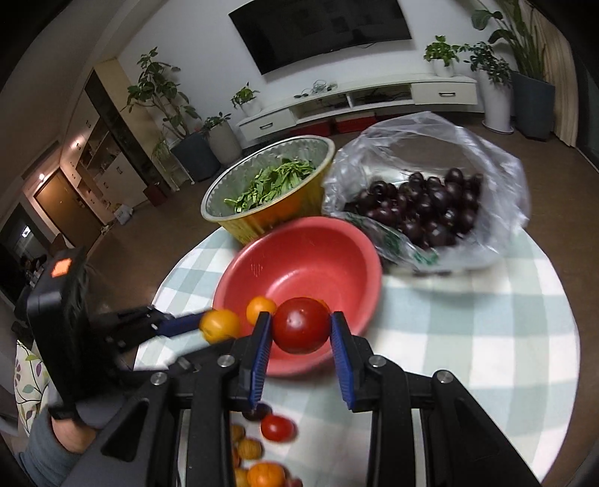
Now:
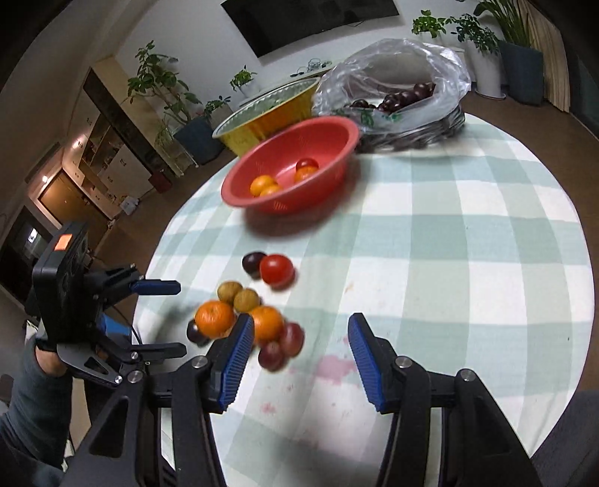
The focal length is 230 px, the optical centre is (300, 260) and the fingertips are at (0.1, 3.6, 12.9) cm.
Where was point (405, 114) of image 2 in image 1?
[443, 261]
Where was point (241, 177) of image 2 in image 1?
[236, 283]
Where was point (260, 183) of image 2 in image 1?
[257, 307]
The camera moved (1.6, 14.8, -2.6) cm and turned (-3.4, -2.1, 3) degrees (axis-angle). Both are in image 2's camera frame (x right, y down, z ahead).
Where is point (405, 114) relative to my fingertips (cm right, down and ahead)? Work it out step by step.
In image 1: (443, 261)
Lens distortion: too large to triangulate
Depth by eye ~ 20.1 cm
Right of the camera ~ 11.9 cm
Down from the camera ~ -16.5 cm
From the fingertips = (right, down, depth) - fingertips = (11.9, -16.5, 20.1) - (0.1, 3.6, 12.9) = (11.8, -20.1, 7.2) cm
Between the fingers? no
